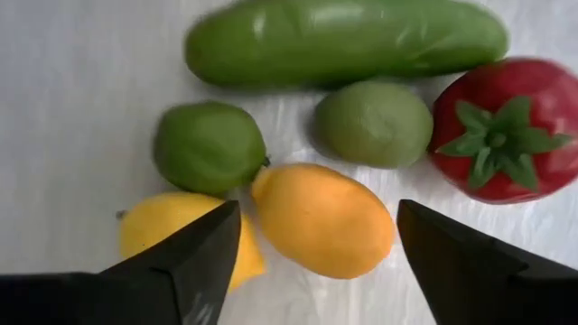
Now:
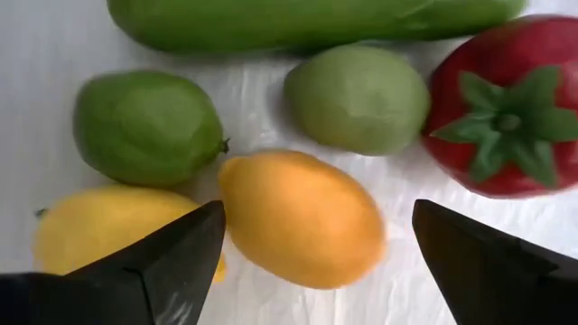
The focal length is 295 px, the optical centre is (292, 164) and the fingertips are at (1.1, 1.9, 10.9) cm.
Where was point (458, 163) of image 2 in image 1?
[459, 174]
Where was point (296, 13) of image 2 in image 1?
[327, 58]
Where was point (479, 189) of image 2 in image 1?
[477, 195]
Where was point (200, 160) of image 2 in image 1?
[248, 171]
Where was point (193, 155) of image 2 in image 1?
[243, 168]
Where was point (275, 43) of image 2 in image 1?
[310, 80]
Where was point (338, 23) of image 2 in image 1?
[358, 64]
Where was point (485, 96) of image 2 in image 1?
[477, 119]
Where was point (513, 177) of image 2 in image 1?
[503, 184]
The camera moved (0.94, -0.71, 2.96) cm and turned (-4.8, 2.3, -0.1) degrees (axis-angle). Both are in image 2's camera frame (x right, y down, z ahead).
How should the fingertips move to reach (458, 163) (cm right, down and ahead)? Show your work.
Match in image 1: (459, 174)
Lens distortion: small
With the camera's turn undone = (459, 174) rotated by (4.8, -2.3, 0.1) degrees = (444, 150)
Parallax in x = 444 - 458 = -14 px
Pixels from centre = 444 - 292 = 152 px
Depth = (focal length * move right - pixels from centre * move ahead) / parallax = (295 * 0.94 - 152 * 2.96) / (-14) = (277.3 - 449.92) / (-14) = -172.62 / (-14) = 12.3 cm
Right of the camera = (x - centre x) * depth / focal length = (458 - 292) * 12.3 / 295 = 6.9 cm
Down from the camera = (y - centre y) * depth / focal length = (163 - 164) * 12.3 / 295 = 0.0 cm
From the fingertips = (right, down, depth) - fingertips = (6.9, 0.0, 12.3) - (1.1, 1.9, 10.9) = (5.8, -1.9, 1.4) cm
Between the fingers? no
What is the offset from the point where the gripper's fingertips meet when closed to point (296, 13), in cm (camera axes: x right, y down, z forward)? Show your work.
Match in image 1: (327, 58)
Lens distortion: small
With the camera's turn undone = (327, 58) rotated by (4.8, -2.3, 0.1) degrees = (316, 30)
Parallax in x = 316 - 296 = 20 px
Pixels from centre = 316 - 292 = 24 px
Depth = (focal length * move right - pixels from centre * move ahead) / parallax = (295 * 0.94 - 24 * 2.96) / 20 = (277.3 - 71.04) / 20 = 206.26 / 20 = 10.3 cm
Right of the camera = (x - centre x) * depth / focal length = (296 - 292) * 10.3 / 295 = 0.1 cm
Down from the camera = (y - centre y) * depth / focal length = (13 - 164) * 10.3 / 295 = -5.3 cm
From the fingertips = (right, down, depth) - fingertips = (0.1, -5.3, 10.3) - (1.1, 1.9, 10.9) = (-1.0, -7.2, -0.6) cm
Between the fingers? no
